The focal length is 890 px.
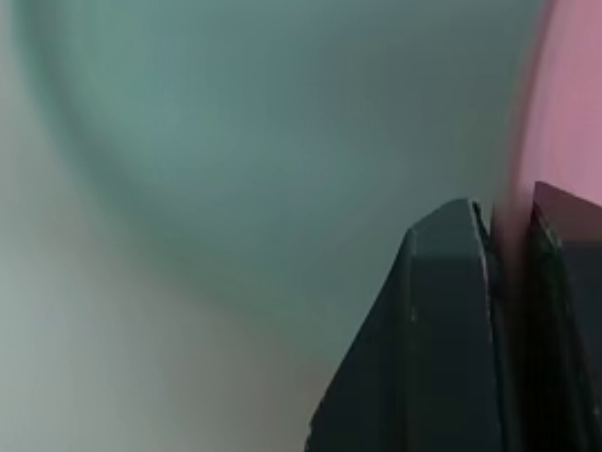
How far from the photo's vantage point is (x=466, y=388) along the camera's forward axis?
0.214ft

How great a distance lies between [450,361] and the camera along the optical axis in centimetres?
6.8

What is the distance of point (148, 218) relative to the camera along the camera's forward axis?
0.194 meters

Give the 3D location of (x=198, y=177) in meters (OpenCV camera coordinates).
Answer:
(-0.022, -0.011, 0.197)

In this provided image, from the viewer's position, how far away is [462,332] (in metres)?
0.070

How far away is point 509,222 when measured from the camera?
8.6 centimetres

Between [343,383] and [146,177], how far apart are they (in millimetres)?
134

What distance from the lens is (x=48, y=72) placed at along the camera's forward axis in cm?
20.2

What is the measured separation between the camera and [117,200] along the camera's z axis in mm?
194

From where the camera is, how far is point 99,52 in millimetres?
204

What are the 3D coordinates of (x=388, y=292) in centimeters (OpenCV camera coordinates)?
(0.8, 0.6, 7.6)

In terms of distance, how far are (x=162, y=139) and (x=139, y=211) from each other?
0.056ft

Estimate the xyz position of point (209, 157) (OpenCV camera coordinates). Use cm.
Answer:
(-2.0, -1.5, 19.9)

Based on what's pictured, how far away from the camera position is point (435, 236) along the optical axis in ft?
0.262
